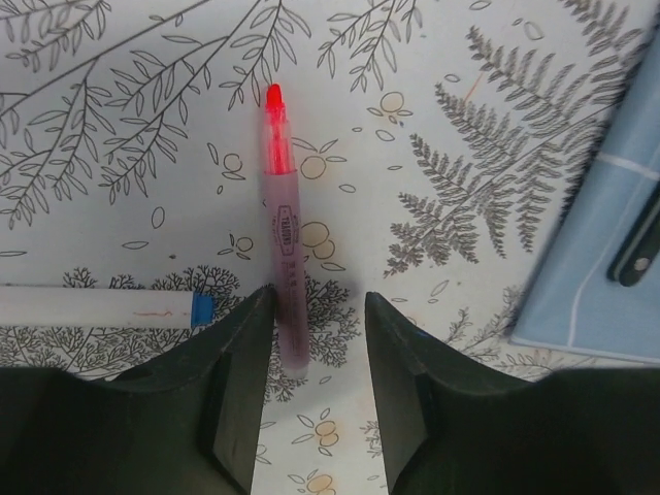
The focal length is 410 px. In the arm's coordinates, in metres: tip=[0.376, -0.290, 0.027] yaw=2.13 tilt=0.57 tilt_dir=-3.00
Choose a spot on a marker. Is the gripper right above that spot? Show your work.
Marker: pixel (281, 175)
Spot straight below the gripper: (314, 292)
Offset right in the picture ≈ -0.012 m
Offset up in the picture ≈ 0.047 m
Picture right, in the arm's axes = (cos(yaw), sin(yaw)) = (cos(2.13), sin(2.13)) = (-0.531, 0.848)
Picture up, in the arm's axes = (-sin(yaw), cos(yaw)) = (-0.848, -0.531)
Move = offset right × picture right + offset up × picture up = -0.012 × (-0.531, 0.848) + 0.047 × (-0.848, -0.531) = (-0.033, -0.035) m
Goal = tip + move = (0.376, -0.290) + (-0.033, -0.035) = (0.343, -0.325) m
Length of the move = √((-0.033)² + (-0.035)²) = 0.048 m
Lined up (within 0.02 m)? 0.048 ≥ 0.02, so no
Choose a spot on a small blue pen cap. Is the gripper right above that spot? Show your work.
Small blue pen cap: pixel (202, 303)
Spot straight below the gripper: (314, 292)
Offset right in the picture ≈ -0.041 m
Offset up in the picture ≈ 0.003 m
Picture right, in the arm's axes = (cos(yaw), sin(yaw)) = (cos(2.13), sin(2.13)) = (-0.531, 0.848)
Picture up, in the arm's axes = (-sin(yaw), cos(yaw)) = (-0.848, -0.531)
Move = offset right × picture right + offset up × picture up = -0.041 × (-0.531, 0.848) + 0.003 × (-0.848, -0.531) = (0.019, -0.036) m
Goal = tip + move = (0.376, -0.290) + (0.019, -0.036) = (0.395, -0.326) m
Length of the move = √(0.019² + (-0.036)²) = 0.041 m
Lined up (within 0.02 m)? 0.041 ≥ 0.02, so no
